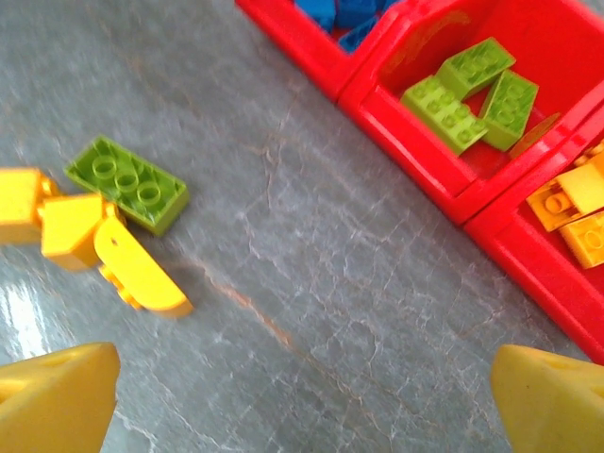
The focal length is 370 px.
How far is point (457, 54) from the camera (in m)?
0.298
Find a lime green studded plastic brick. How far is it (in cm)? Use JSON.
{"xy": [147, 193], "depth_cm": 22.2}
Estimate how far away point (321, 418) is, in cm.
20.3
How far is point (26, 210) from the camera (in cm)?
19.2
